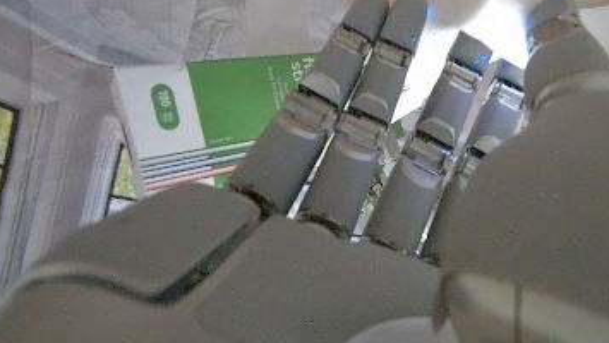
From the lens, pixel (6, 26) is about 0.585 m away.
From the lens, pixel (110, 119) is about 0.611 m away.
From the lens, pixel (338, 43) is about 0.124 m away.
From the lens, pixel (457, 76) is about 0.121 m away.
